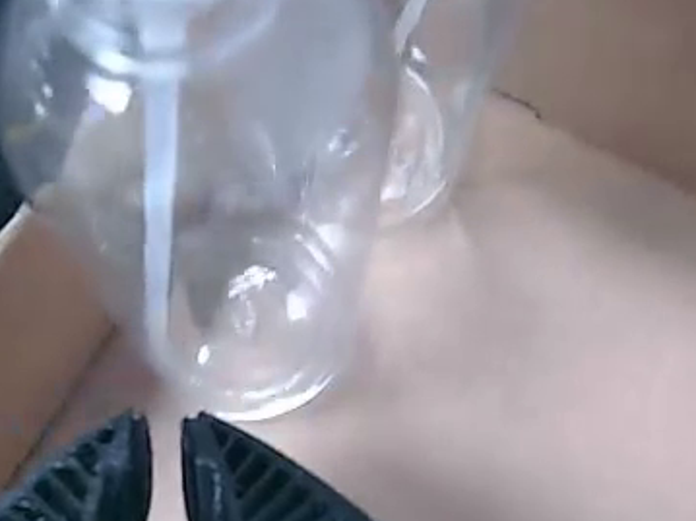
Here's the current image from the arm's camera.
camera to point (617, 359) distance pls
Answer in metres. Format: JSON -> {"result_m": 0.167}
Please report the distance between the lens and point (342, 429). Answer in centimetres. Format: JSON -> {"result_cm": 16.1}
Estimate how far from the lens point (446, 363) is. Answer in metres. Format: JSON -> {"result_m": 0.166}
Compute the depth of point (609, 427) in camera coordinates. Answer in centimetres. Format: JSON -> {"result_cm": 16.3}
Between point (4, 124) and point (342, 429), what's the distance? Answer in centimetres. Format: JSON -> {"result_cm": 9.1}
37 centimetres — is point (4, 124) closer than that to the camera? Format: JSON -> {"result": true}
